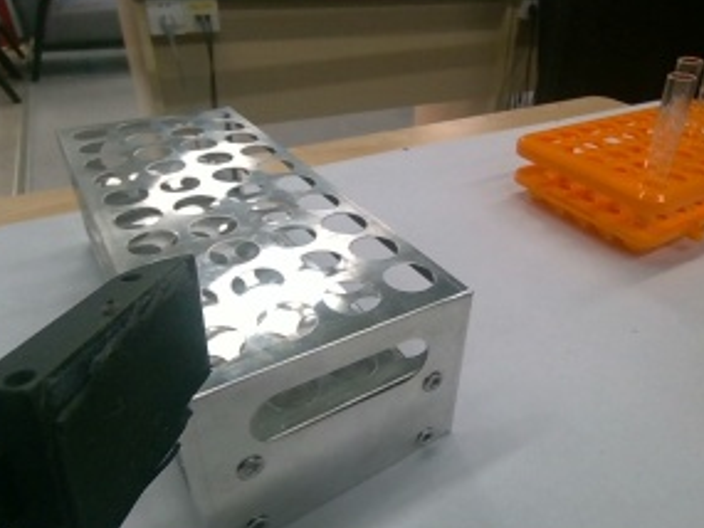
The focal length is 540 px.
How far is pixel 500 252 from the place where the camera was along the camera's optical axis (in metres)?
0.343

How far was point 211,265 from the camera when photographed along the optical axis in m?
0.201

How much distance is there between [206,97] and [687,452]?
1547 mm

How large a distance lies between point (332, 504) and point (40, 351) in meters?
0.156

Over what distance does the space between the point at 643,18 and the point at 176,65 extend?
1.214 meters

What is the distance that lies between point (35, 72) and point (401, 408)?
3.930 metres

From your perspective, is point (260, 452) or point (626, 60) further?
point (626, 60)

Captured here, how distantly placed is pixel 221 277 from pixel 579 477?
156 millimetres

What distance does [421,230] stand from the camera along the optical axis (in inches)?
14.58

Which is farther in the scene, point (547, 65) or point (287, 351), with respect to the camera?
point (547, 65)

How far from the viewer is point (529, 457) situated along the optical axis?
0.687 ft

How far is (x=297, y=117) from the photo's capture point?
5.555 feet

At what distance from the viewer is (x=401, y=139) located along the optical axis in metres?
0.583

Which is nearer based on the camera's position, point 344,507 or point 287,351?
point 287,351

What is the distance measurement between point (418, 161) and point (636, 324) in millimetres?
253

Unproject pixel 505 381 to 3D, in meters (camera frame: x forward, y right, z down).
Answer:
(0.246, 0.072, 0.055)

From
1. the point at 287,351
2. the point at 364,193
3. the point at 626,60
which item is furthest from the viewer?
the point at 626,60

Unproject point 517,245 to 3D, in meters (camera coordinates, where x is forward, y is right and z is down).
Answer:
(0.351, 0.112, -0.012)

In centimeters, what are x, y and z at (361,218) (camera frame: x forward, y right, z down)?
(23.1, 0.5, -1.9)

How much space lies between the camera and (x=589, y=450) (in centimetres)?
21.1

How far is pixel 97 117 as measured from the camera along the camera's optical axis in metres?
2.814

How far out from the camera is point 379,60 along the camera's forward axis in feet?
5.590

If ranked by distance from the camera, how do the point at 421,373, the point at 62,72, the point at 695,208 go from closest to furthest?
the point at 421,373, the point at 695,208, the point at 62,72
